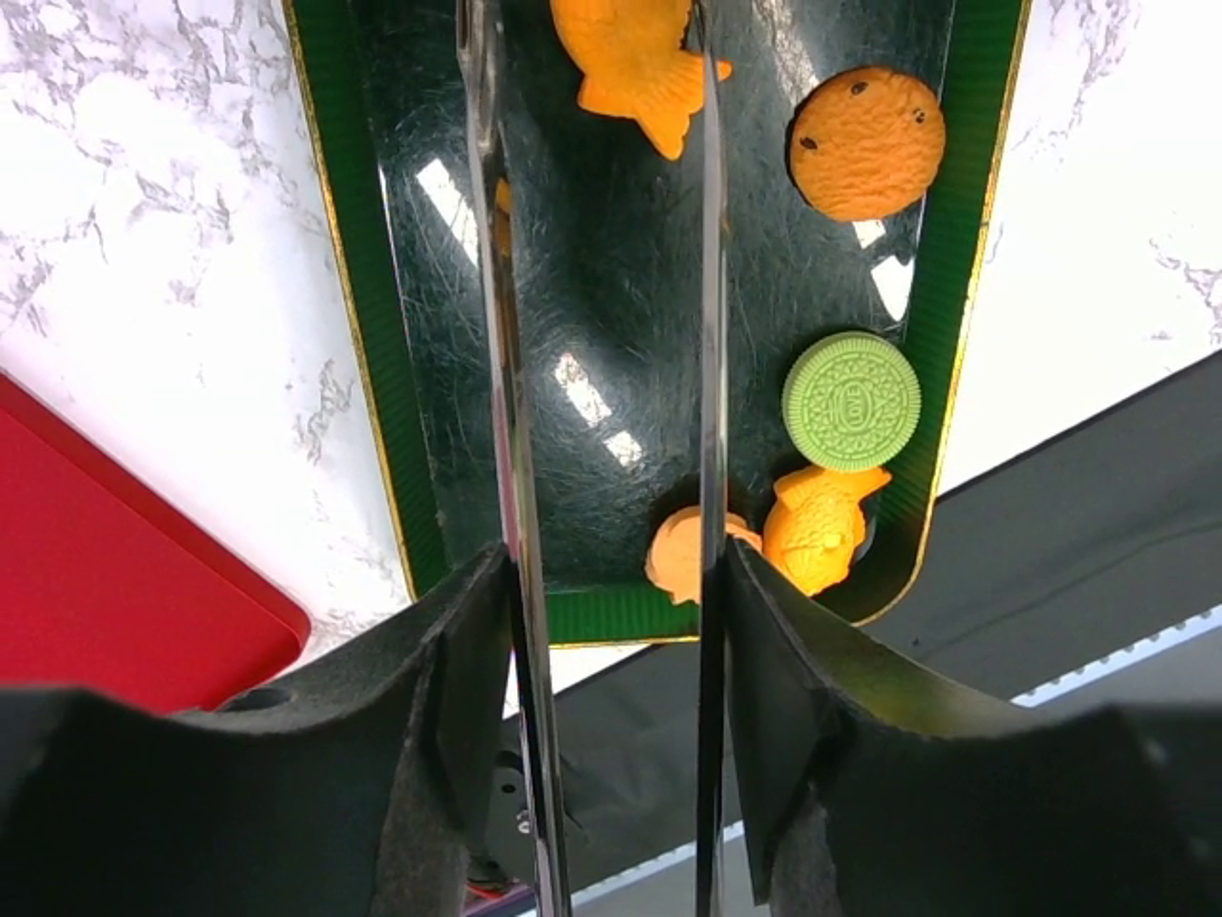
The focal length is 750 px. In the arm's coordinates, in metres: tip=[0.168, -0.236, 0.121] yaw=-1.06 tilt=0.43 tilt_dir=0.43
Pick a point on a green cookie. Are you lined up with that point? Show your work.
Green cookie: at (850, 400)
Spot straight below the gripper: (604, 372)
Error right in the picture ~ 0.078 m
Error up in the picture ~ -0.006 m
Picture right, in the arm's axes = (cos(yaw), sin(yaw)) = (cos(-1.06), sin(-1.06)) = (0.489, -0.872)
Picture up, in the arm's axes = (-sin(yaw), cos(yaw)) = (0.872, 0.489)
Move = error right * picture right + error up * picture up = 0.078 * (0.489, -0.872) + (-0.006) * (0.872, 0.489) = (0.033, -0.071) m
Goal = tip + move = (0.168, -0.236) + (0.033, -0.071) = (0.201, -0.307) m
Distance to move = sqrt(0.033**2 + (-0.071)**2) = 0.078 m
Lined up (within 0.02 m)? 0.078 >= 0.02, so no
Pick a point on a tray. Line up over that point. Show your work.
Tray: at (604, 211)
Spot straight below the gripper: (604, 372)
Error right in the picture ~ 0.000 m
Error up in the picture ~ 0.051 m
Picture right, in the arm's axes = (cos(yaw), sin(yaw)) = (cos(-1.06), sin(-1.06)) = (0.489, -0.872)
Picture up, in the arm's axes = (-sin(yaw), cos(yaw)) = (0.872, 0.489)
Move = error right * picture right + error up * picture up = 0.000 * (0.489, -0.872) + 0.051 * (0.872, 0.489) = (0.044, 0.025) m
Goal = tip + move = (0.168, -0.236) + (0.044, 0.025) = (0.212, -0.211) m
Distance to move = sqrt(0.044**2 + 0.025**2) = 0.051 m
Lined up already (within 0.02 m)? 0.051 >= 0.02, so no
